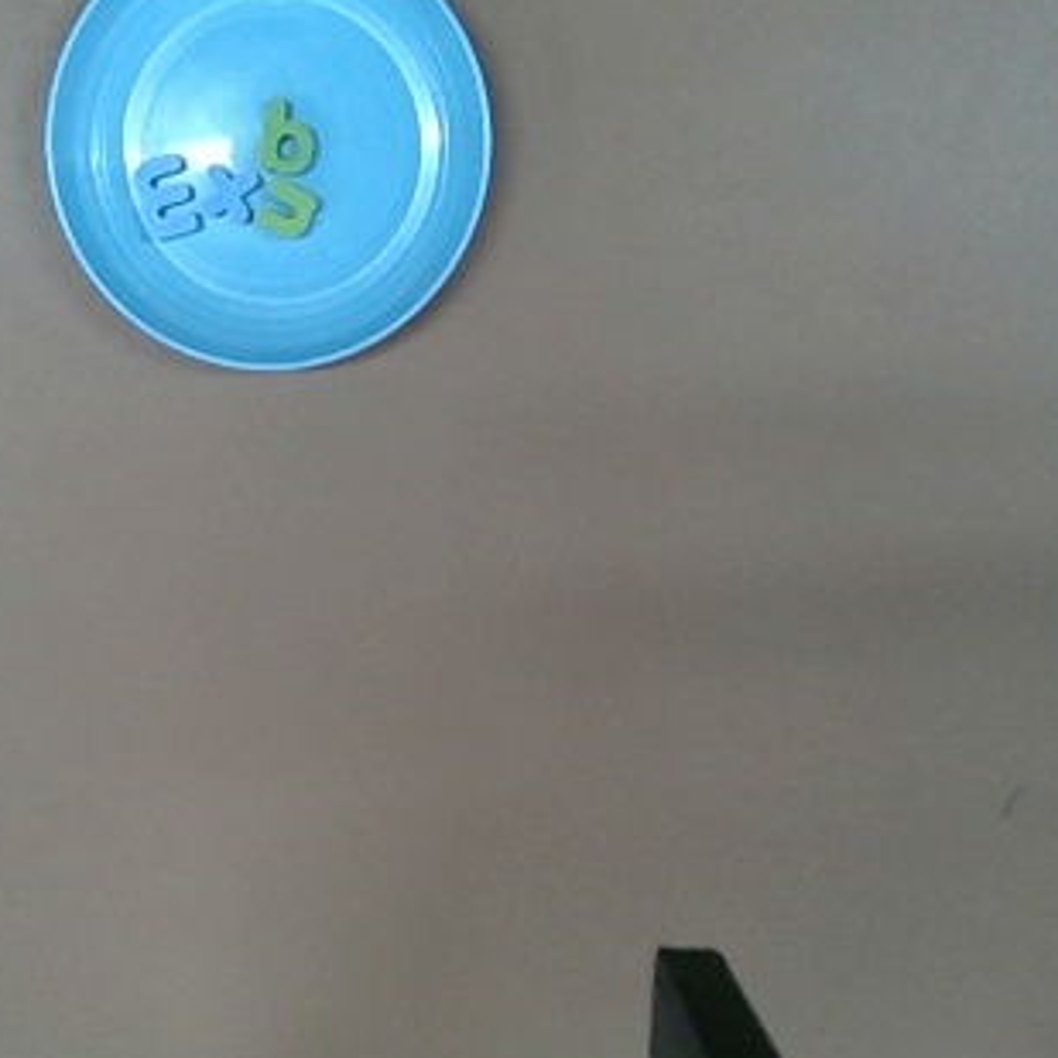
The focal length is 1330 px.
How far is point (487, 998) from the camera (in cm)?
69.8
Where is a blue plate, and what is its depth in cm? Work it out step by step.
Pixel: (265, 32)
Edges: (46, 142), (491, 142)
Apparent size = 491 - 46 = 445 px
True size ≈ 20.0 cm
Distance from the camera = focal length * true size / apparent size = 1330 * 20.0 / 445 = 59.8 cm
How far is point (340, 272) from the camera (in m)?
0.619
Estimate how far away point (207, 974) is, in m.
0.698
